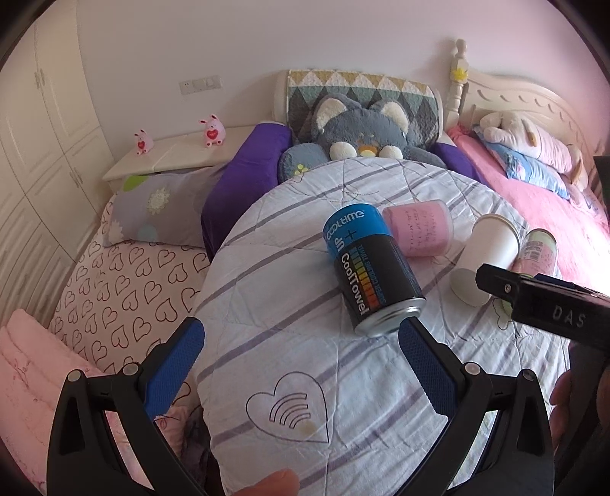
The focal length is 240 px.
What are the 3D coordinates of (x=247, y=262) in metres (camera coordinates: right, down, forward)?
(-0.057, 0.013, 0.255)

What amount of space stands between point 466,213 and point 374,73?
94.2cm

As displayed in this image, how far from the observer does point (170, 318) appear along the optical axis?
0.661 m

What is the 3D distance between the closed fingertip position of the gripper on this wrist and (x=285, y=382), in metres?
0.086

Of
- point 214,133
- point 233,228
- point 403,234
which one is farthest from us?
point 214,133

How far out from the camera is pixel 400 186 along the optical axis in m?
0.342

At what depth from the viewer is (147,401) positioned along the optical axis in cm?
5.3

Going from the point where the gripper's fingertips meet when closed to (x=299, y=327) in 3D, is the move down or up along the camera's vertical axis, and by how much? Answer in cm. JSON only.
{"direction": "down", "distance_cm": 3.4}

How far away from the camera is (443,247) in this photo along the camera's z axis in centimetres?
22.4

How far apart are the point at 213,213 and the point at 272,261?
381 mm

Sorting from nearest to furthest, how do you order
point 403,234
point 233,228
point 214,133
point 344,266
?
point 344,266
point 403,234
point 233,228
point 214,133

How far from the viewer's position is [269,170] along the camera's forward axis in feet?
2.284

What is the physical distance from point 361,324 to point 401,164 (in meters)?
0.340

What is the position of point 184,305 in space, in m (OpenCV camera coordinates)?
(-0.378, 0.179, 0.690)

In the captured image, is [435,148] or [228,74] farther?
[228,74]

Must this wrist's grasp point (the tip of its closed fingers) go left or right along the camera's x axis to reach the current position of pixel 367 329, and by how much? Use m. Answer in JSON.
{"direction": "right", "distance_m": 0.053}

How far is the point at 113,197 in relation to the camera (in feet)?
3.336

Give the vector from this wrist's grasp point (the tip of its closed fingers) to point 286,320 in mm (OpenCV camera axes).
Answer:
(-12, 29, 79)

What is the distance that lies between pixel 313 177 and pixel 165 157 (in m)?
1.043

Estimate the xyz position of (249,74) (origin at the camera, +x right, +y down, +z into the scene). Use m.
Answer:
(-0.254, -0.881, 0.915)

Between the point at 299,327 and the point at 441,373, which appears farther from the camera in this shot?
the point at 299,327

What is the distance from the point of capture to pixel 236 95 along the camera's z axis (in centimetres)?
100.0

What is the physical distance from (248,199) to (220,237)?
0.409 feet

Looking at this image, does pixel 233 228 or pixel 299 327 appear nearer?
pixel 299 327

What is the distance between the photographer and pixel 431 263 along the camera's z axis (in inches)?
9.73

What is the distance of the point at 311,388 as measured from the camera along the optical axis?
0.169 metres

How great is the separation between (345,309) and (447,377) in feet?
0.507
